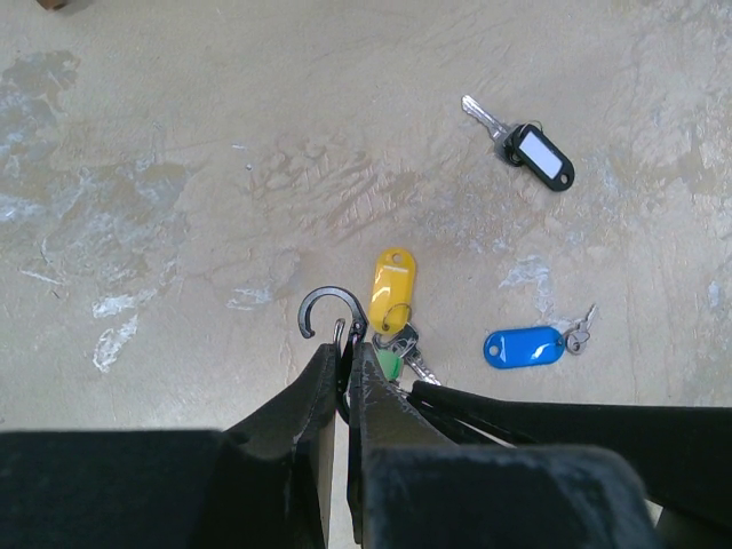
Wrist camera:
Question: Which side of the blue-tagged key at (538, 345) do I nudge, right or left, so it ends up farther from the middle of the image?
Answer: Left.

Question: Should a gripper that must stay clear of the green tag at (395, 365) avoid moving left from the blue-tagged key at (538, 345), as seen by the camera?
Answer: Yes.

